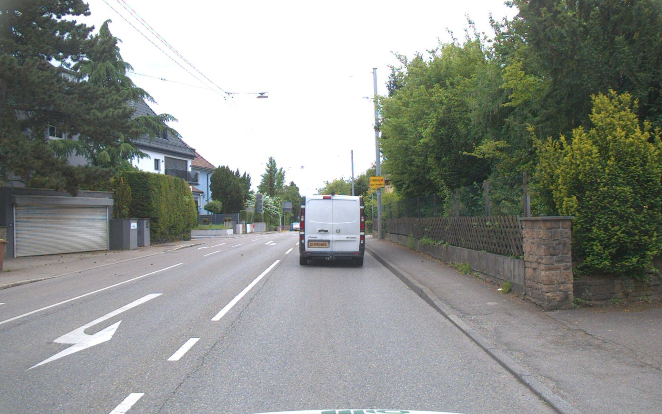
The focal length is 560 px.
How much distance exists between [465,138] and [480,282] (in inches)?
210

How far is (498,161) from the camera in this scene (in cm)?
1387

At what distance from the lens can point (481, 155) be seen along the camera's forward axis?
15.3 metres

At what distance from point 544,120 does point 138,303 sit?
322 inches

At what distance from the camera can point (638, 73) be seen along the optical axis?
385 inches

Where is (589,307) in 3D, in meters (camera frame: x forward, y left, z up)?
(8.03, -3.65, -1.43)

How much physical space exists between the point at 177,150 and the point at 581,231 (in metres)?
48.1

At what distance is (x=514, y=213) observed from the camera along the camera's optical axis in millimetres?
10411

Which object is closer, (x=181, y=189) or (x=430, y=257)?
(x=430, y=257)

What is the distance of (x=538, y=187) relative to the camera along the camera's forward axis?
9805 mm

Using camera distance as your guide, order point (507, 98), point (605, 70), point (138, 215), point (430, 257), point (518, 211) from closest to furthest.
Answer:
point (605, 70) → point (518, 211) → point (507, 98) → point (430, 257) → point (138, 215)

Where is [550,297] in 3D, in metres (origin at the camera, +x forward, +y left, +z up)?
(8.04, -3.09, -1.29)

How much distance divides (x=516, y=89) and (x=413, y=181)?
30.7 feet

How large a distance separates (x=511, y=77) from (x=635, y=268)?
522 cm

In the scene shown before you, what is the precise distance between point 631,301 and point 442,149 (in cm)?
769

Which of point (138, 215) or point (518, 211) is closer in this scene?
point (518, 211)

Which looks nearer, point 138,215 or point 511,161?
point 511,161

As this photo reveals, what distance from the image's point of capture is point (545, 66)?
10041mm

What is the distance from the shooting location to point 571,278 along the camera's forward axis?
8.04 metres

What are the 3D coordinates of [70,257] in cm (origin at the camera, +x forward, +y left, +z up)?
(2209, 1056, -203)

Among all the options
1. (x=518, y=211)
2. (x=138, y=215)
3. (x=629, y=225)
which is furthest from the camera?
(x=138, y=215)

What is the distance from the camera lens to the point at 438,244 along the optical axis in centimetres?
1537

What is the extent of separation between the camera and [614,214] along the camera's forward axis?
26.9 ft
